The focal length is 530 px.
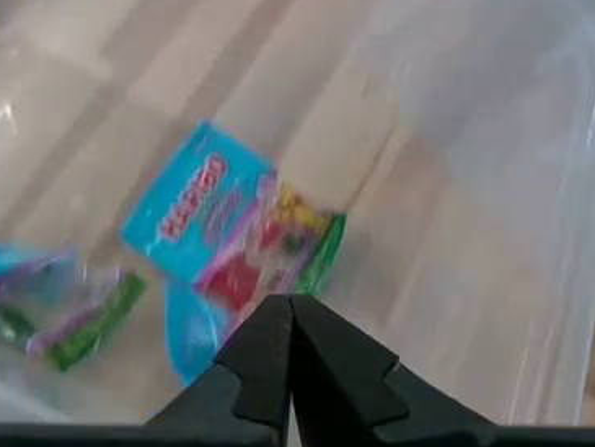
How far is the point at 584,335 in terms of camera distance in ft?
1.021

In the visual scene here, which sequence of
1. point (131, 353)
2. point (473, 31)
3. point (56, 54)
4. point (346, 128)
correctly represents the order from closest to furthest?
point (131, 353)
point (56, 54)
point (346, 128)
point (473, 31)

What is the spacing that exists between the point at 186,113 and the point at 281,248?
8.8cm

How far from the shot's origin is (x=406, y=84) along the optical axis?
332 millimetres

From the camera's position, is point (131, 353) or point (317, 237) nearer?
point (131, 353)

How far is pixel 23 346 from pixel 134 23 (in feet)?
0.592

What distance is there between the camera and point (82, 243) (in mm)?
239

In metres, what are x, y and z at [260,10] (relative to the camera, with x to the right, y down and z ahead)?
(-0.023, -0.128, 0.317)

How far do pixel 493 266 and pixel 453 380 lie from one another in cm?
7.0

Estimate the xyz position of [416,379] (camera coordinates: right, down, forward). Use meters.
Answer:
(0.016, 0.021, 0.072)

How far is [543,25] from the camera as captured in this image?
38.8 centimetres

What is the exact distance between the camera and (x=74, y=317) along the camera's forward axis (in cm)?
22.7

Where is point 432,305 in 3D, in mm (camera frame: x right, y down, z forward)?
(71, 44, 287)

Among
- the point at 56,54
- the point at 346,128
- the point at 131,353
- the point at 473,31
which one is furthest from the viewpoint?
the point at 473,31

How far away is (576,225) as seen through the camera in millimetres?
336

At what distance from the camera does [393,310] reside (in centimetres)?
27.9

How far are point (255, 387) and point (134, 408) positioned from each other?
181 mm

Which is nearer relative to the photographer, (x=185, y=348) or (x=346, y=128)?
(x=185, y=348)

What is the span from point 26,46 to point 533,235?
0.990 ft

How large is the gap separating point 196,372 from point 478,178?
0.200 m

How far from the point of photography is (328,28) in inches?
12.93

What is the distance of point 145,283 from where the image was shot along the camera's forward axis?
0.242m

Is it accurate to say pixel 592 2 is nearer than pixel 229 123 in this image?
No
